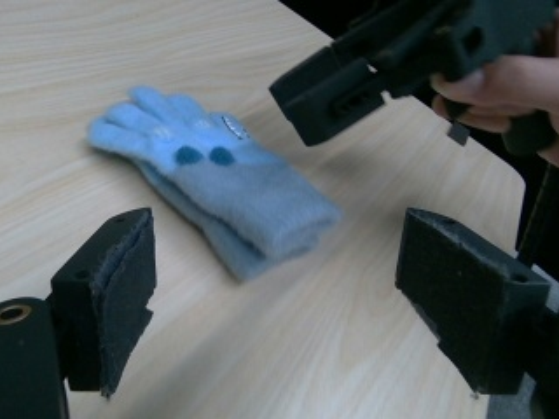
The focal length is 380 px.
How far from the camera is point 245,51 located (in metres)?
0.34

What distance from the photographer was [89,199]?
0.558 feet

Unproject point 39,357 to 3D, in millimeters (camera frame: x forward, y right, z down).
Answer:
(52, -35, 22)

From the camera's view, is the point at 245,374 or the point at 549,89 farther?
the point at 549,89

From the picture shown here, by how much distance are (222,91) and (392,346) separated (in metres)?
0.21

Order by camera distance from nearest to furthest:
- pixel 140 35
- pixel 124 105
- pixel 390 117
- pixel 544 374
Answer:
1. pixel 544 374
2. pixel 124 105
3. pixel 140 35
4. pixel 390 117

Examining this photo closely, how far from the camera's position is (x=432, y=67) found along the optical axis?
15.7 centimetres

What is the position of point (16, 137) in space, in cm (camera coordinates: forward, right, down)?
(17.4, -12.9, -3.6)

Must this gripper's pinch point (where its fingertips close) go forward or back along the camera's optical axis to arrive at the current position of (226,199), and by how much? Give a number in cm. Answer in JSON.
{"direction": "forward", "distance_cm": 6.1}

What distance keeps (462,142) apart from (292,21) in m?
0.23

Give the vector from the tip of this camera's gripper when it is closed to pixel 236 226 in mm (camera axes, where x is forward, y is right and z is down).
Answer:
(58, -19, 0)

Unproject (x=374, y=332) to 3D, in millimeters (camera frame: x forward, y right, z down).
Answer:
(194, 47, 62)

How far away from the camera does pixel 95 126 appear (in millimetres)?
188

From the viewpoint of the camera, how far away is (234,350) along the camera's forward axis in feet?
0.51

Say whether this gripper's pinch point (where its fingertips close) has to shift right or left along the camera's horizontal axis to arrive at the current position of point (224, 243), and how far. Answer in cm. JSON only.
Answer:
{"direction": "left", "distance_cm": 2.4}

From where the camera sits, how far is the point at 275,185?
192 mm

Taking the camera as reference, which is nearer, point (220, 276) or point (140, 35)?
point (220, 276)

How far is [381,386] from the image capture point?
175 mm

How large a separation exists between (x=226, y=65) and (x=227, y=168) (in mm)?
155

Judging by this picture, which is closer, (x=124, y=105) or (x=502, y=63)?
(x=502, y=63)

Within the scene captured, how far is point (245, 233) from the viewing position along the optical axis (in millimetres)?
170

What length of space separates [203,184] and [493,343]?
5.25 inches

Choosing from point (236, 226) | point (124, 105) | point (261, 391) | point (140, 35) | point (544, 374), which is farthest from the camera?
point (140, 35)

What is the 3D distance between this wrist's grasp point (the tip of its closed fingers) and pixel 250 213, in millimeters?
60

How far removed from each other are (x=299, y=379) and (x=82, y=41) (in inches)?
9.90

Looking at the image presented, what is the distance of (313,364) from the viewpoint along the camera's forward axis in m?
0.17

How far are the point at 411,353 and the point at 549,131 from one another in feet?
0.46
